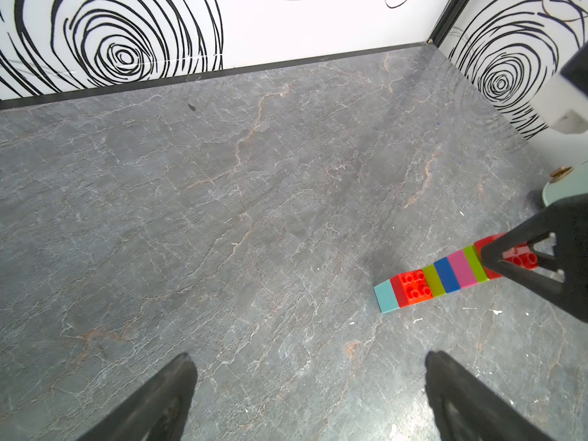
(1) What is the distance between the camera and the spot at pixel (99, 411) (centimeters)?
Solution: 21.8 centimeters
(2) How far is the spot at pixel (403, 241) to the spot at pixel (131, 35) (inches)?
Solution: 18.7 inches
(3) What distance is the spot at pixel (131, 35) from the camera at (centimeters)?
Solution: 36.4 centimeters
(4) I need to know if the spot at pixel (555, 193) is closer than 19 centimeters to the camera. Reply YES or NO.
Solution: NO
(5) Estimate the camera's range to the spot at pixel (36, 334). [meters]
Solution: 0.234 meters
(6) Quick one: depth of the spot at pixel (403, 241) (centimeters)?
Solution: 35.3 centimeters
